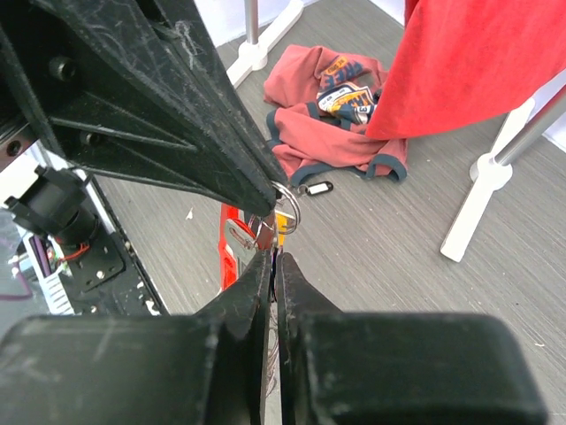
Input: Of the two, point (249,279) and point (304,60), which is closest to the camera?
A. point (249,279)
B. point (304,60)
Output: A
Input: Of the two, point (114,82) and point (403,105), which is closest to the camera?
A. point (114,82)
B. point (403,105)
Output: A
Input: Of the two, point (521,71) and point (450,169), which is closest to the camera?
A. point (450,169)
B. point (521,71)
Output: B
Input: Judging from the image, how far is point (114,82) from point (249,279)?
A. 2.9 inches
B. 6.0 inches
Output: A
